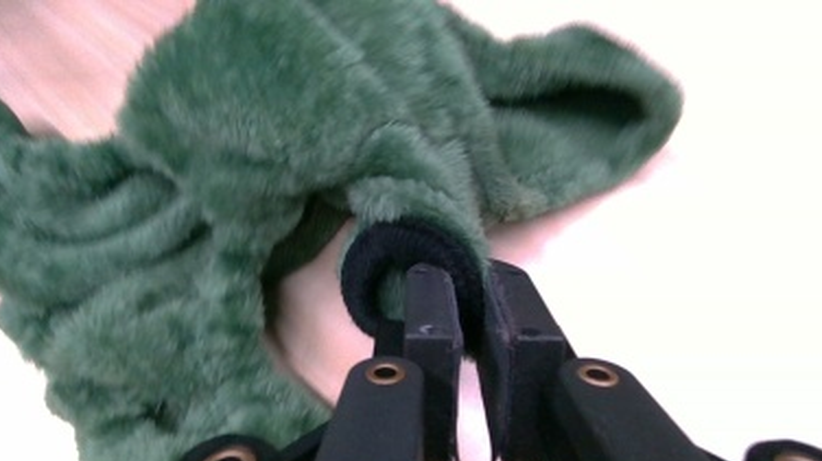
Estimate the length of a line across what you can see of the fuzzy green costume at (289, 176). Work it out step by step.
Actual span ~ 20.7 cm
Opposite edges: (11, 336), (532, 37)
Span in pixels = sqrt((532 - 11)**2 + (336 - 37)**2) = 601 px
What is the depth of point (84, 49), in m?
0.25
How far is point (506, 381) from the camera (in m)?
0.07
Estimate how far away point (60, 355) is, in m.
0.14
